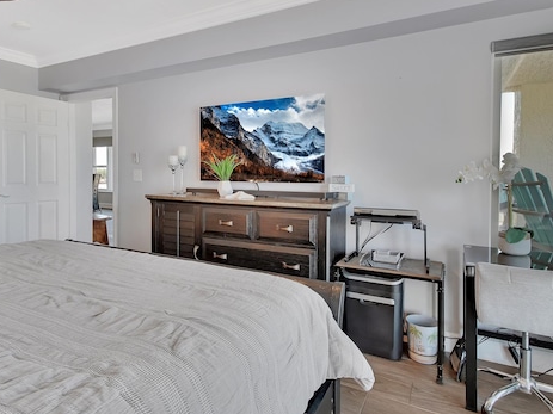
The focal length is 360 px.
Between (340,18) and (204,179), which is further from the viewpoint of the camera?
(204,179)

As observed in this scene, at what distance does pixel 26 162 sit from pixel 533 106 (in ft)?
14.9

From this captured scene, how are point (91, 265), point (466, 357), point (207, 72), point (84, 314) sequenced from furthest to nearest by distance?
1. point (207, 72)
2. point (466, 357)
3. point (91, 265)
4. point (84, 314)

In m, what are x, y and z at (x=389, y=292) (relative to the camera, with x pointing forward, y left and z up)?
(2.39, -0.74, -0.56)

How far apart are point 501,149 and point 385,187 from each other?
774 mm

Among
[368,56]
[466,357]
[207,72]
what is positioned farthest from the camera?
[207,72]

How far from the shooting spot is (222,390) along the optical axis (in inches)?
31.8

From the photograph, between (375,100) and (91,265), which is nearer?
(91,265)

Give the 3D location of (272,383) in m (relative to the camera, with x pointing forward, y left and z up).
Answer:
(0.97, 0.01, -0.47)

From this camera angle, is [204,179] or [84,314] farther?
[204,179]

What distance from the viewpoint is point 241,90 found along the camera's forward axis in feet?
10.7

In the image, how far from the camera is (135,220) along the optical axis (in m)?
3.95

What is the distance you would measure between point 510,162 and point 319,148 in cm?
133

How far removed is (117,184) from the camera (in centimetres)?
403

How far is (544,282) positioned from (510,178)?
0.64 metres

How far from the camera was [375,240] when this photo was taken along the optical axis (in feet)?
9.20

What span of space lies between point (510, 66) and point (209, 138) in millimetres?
2396

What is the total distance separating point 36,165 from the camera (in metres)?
3.90

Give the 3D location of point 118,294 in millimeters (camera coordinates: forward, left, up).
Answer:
(1251, 551, -304)

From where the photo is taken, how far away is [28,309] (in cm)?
109

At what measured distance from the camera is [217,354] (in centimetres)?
85

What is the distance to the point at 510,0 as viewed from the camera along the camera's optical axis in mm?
2087

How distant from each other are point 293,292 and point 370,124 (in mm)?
1879
